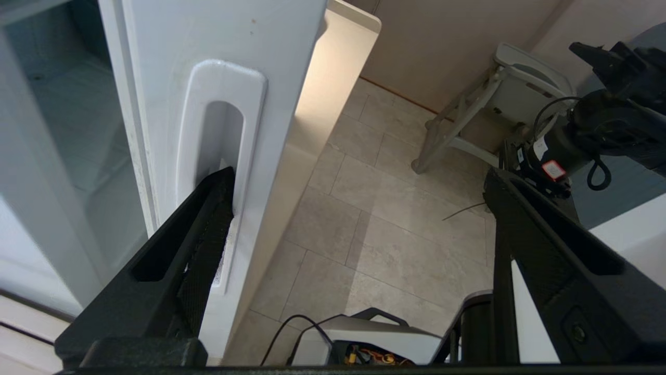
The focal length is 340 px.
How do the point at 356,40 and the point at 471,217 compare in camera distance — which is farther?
the point at 471,217

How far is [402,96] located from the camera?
88.65 inches

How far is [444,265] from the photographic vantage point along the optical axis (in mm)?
1738

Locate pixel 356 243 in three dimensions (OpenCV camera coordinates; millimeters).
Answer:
(112, 242, 1591)

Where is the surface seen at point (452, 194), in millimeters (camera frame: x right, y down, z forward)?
(743, 13, 2081)

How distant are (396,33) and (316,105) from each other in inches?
62.76

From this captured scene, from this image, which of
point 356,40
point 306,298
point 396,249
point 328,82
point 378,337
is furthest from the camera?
point 396,249

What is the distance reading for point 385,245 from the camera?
1.655 metres

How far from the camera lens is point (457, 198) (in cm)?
207.6

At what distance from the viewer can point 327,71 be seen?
693 mm

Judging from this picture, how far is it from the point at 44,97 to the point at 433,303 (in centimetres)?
158.0

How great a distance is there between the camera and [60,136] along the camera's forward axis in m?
0.353

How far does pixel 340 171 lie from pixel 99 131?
4.778 feet

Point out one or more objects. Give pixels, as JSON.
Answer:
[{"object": "recessed white handle", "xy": [221, 155]}]

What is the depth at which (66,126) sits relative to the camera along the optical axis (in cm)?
36.0

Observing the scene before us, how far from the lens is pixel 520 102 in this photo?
164.1cm

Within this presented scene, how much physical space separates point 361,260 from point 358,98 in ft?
3.684

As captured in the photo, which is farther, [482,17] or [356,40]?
[482,17]
